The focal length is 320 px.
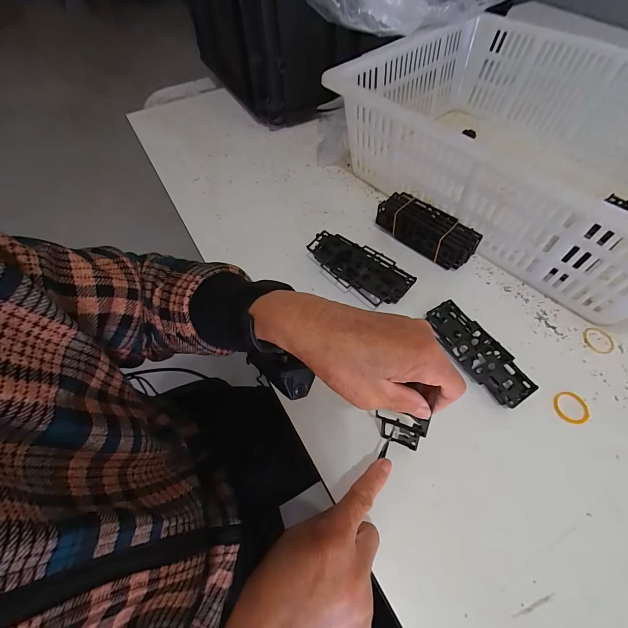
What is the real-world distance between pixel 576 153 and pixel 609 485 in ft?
1.719

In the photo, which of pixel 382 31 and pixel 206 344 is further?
pixel 382 31

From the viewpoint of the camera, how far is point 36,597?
15.5cm

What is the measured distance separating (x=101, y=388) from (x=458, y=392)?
0.261 m

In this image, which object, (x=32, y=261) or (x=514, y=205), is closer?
(x=32, y=261)

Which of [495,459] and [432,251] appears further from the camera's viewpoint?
[432,251]

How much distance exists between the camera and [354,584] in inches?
7.61

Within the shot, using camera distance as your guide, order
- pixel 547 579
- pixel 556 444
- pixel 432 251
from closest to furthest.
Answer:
1. pixel 547 579
2. pixel 556 444
3. pixel 432 251

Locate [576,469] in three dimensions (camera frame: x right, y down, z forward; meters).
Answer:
(0.237, 0.141, 0.288)

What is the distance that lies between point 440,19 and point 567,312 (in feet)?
1.643

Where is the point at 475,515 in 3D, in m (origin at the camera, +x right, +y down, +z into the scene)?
(0.137, 0.172, 0.271)

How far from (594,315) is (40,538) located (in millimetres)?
513

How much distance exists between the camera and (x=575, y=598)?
0.239 meters

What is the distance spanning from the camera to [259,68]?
1.792ft

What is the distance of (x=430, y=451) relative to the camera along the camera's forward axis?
0.970 ft

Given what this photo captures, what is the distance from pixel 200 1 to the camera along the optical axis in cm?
61.6

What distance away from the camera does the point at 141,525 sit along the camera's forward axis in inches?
8.35

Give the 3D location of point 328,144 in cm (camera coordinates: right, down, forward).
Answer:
(2.6, -31.2, 59.4)

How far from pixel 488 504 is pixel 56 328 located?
360mm

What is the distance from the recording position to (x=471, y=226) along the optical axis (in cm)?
40.7

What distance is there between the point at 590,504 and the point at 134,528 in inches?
14.29

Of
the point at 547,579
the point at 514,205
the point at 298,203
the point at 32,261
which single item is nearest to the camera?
the point at 32,261

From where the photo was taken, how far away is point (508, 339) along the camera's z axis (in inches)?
14.27
